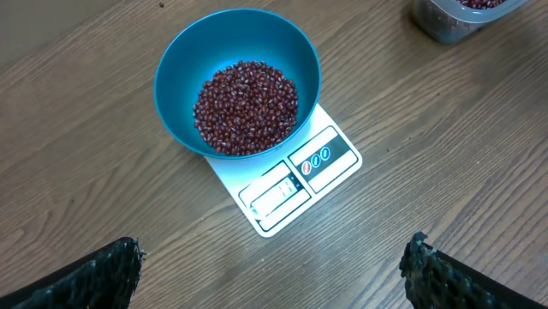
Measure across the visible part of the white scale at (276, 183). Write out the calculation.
Physical size ≈ 15.3 cm
Opposite edges: (234, 200), (337, 126)
Apparent size = √((337 − 234)² + (200 − 126)²) = 127 px
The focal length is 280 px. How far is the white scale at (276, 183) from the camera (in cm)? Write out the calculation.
Distance from the camera = focal length × physical size / apparent size = 280 × 15.3 / 127 = 33.7 cm
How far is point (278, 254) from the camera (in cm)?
32.5
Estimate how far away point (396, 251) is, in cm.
31.8
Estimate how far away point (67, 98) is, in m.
0.403
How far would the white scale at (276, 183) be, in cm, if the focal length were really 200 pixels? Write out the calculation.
Distance from the camera = focal length × physical size / apparent size = 200 × 15.3 / 127 = 24.1 cm
